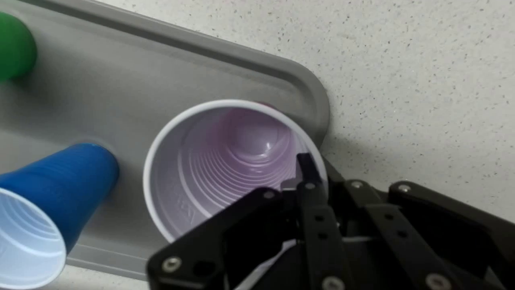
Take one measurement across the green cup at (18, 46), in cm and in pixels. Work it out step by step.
Physical size ≈ 5.1 cm
Edge pixels: (18, 19), (18, 77)
Size in the image = 77 − 19 = 58 px
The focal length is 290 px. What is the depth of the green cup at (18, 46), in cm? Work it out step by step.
Depth = focal length × physical size / size in the image = 290 × 5.1 / 58 = 25.5 cm
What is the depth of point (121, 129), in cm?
30.4
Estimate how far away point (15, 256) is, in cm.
24.4
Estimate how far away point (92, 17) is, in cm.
26.0
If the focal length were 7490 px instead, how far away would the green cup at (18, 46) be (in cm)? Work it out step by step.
Depth = focal length × physical size / size in the image = 7490 × 5.1 / 58 = 658.6 cm
